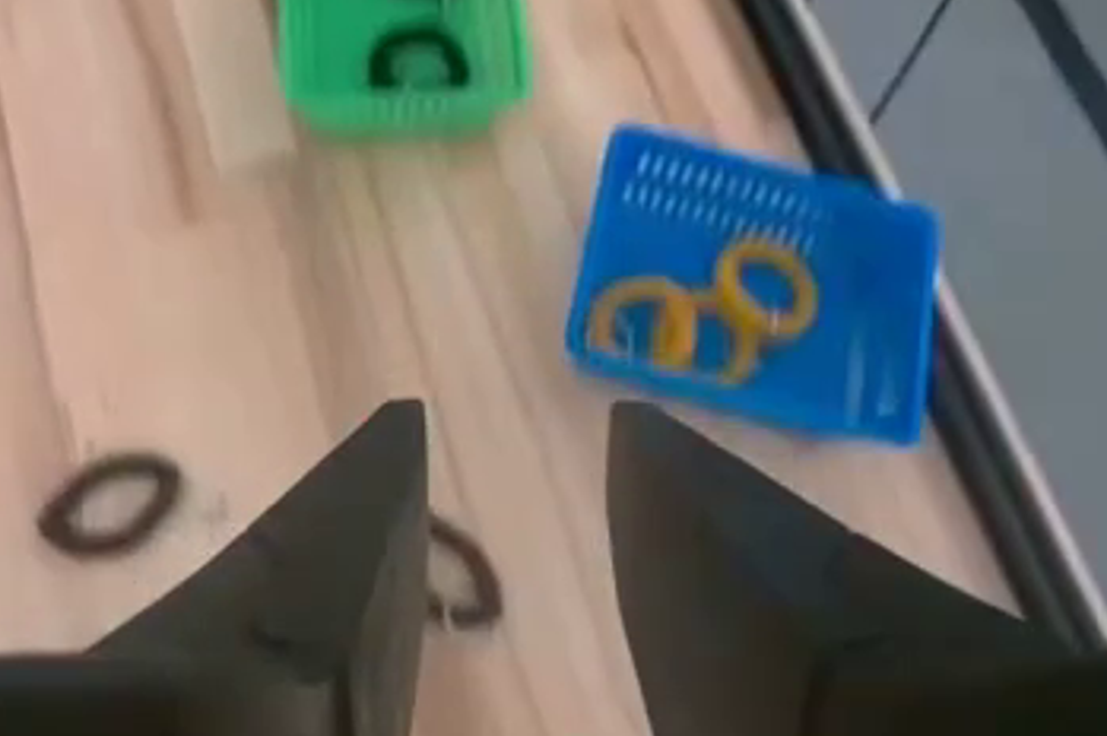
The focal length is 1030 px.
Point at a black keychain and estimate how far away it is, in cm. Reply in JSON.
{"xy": [80, 544], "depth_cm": 43.0}
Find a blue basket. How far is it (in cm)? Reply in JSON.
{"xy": [686, 198], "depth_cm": 49.3}
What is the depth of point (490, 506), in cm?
45.5
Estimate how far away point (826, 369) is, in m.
0.486
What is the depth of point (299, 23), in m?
0.516
